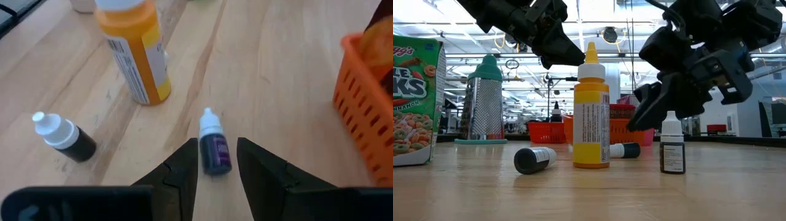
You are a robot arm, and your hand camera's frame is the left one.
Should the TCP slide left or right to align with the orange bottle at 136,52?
left

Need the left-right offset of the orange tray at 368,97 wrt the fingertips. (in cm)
9.1 centimetres to the right

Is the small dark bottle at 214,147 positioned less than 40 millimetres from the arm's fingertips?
yes

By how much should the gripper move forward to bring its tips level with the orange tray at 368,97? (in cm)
1.7 centimetres

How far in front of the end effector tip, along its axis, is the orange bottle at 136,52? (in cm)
3.2 centimetres

